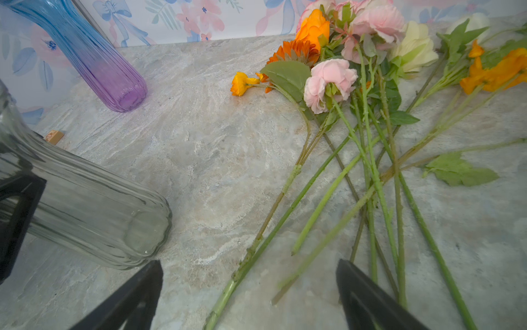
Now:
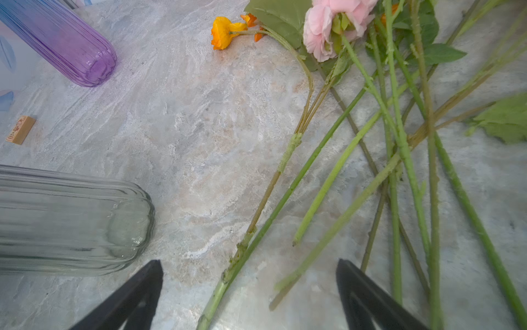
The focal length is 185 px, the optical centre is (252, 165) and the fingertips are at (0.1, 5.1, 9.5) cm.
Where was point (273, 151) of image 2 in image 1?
[277, 178]
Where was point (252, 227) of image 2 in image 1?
[259, 235]
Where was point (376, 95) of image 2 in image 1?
[357, 142]
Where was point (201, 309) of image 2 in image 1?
[208, 310]
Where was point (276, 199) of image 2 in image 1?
[278, 217]
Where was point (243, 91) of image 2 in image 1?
[254, 129]
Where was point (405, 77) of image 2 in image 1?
[378, 132]
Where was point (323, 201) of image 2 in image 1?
[316, 220]
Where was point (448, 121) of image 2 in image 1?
[408, 165]
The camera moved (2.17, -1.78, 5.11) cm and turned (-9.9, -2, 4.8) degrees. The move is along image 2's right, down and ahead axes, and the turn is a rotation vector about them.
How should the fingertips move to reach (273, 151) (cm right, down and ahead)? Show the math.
Match in image 1: (277, 178)
Lens distortion: small
Without the rotation = (277, 178) rotated by (9.9, 2, -4.8) degrees = (283, 144)
Shift in x = 283 − 273 = 10 px
Pixels from centre = 283 − 252 = 31 px
Depth = (focal length × move right − pixels from centre × move ahead) ÷ shift = (185 × 2.17 − 31 × 5.11) ÷ 10 = (401.45 − 158.41) ÷ 10 = 243.04 ÷ 10 = 24.3 cm
Right of the camera = (x − centre x) × depth ÷ focal length = (273 − 252) × 24.3 ÷ 185 = 2.8 cm
Down from the camera = (y − centre y) × depth ÷ focal length = (151 − 165) × 24.3 ÷ 185 = -1.8 cm
From the fingertips = (right, down, depth) − fingertips = (2.8, -1.8, 24.3) − (0.1, 5.1, 9.5) = (2.7, -6.9, 14.8) cm
Between the fingers? no
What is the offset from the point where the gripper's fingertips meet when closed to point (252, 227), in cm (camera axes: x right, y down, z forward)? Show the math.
Match in image 1: (259, 235)
Lens distortion: small
Without the rotation = (259, 235) rotated by (9.9, 2, -4.8) degrees = (269, 199)
Shift in y = 199 − 227 = -28 px
Pixels from centre = 199 − 165 = 34 px
Depth = (focal length × move down − pixels from centre × move ahead) ÷ shift = (185 × (-1.78) − 34 × 5.11) ÷ (-28) = (-329.3 − 173.74) ÷ (-28) = -503.04 ÷ (-28) = 18.0 cm
Right of the camera ≈ 0.0 cm
Down from the camera ≈ 5.6 cm
From the fingertips = (right, down, depth) − fingertips = (0.0, 5.6, 18.0) − (0.1, 5.1, 9.5) = (-0.1, 0.5, 8.5) cm
Between the fingers? no
